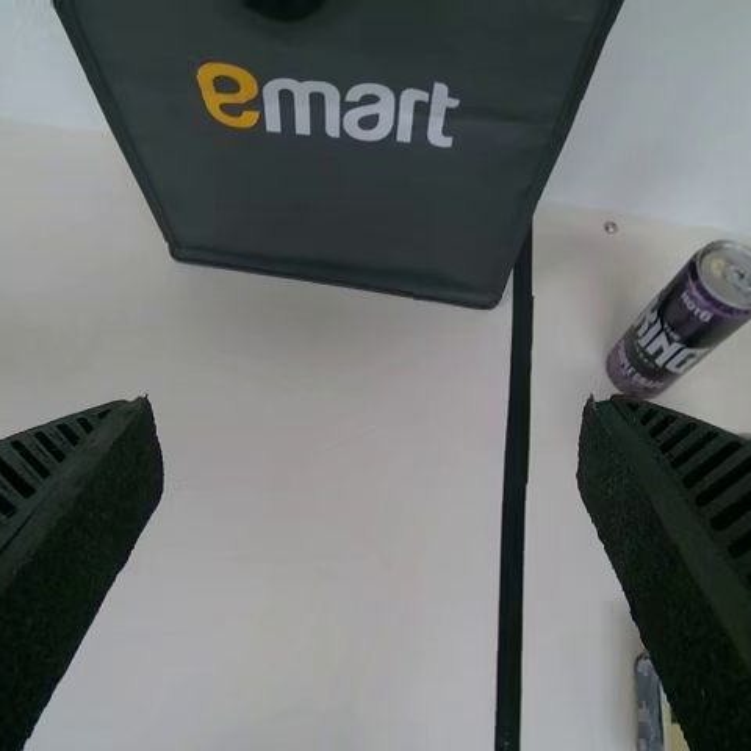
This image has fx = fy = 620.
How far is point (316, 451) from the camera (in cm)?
47.9
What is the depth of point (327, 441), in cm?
48.3
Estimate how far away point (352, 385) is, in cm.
50.5
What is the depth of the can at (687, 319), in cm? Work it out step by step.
Actual size ≈ 5.5 cm
Edge pixels: (663, 291), (713, 349)
Apparent size = sqrt((713 - 663)^2 + (349 - 291)^2) = 77 px
Distance from the camera = focal length * actual size / apparent size = 620 * 5.5 / 77 = 44.3 cm
